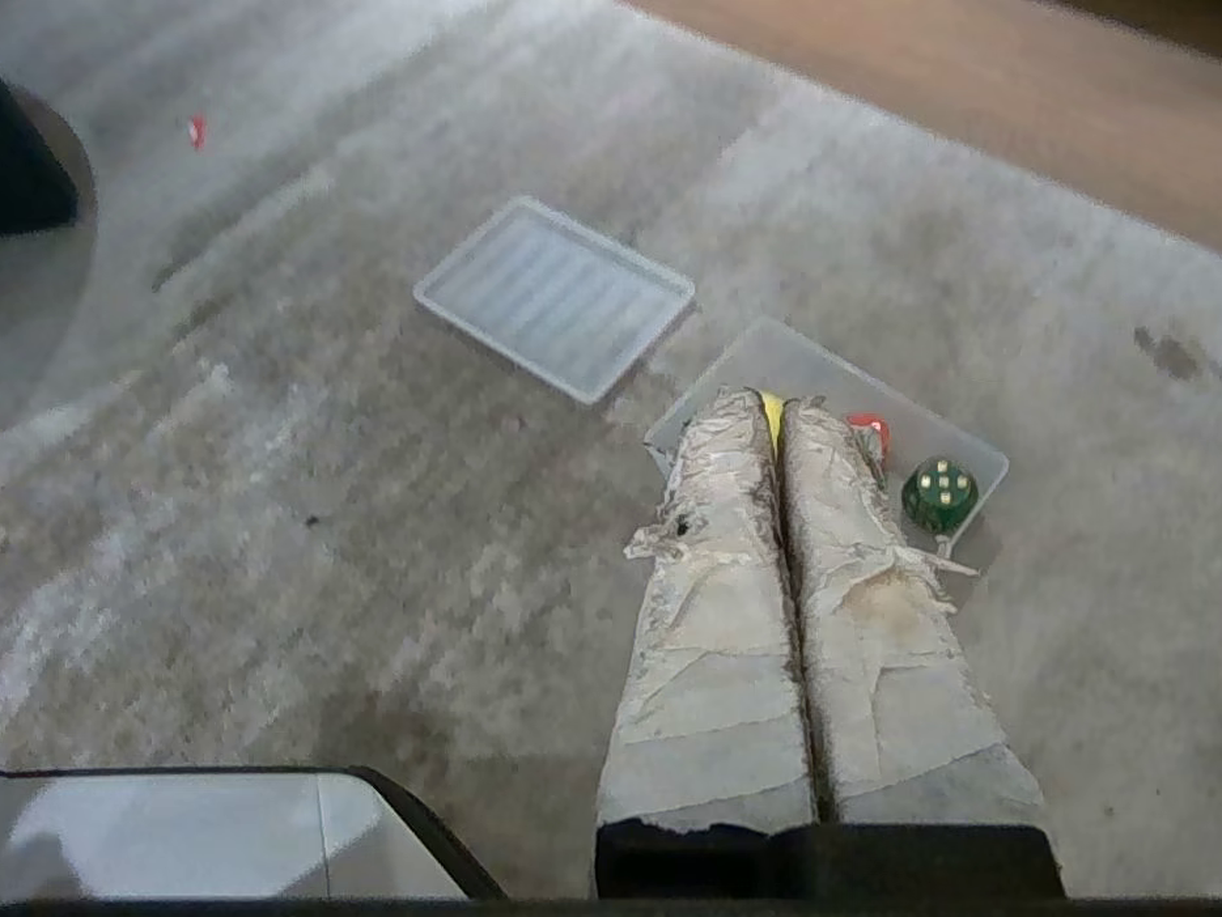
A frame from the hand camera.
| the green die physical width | 61 mm |
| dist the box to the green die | 55 mm |
